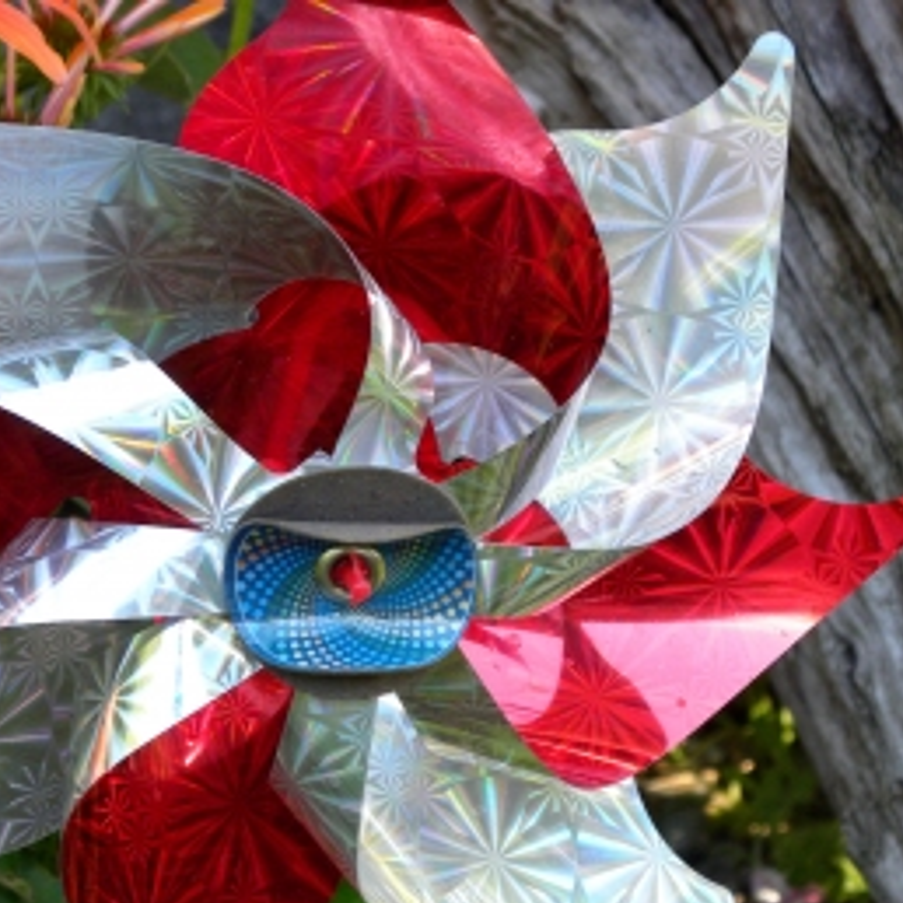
Q1. How far is the blue textured dome at [330, 621] from me, looking through this camera in cm? No need to be exact.
A1. 64 centimeters.

Q2. Can u tell how long the blue textured dome at [330, 621] is
(in cm) No need to be exact.
A2. 5 centimeters.

Q3. Give the depth of the shiny foil blade at [134, 271] relative to the camera. (in cm) No need to be exact.
A3. 64 centimeters.

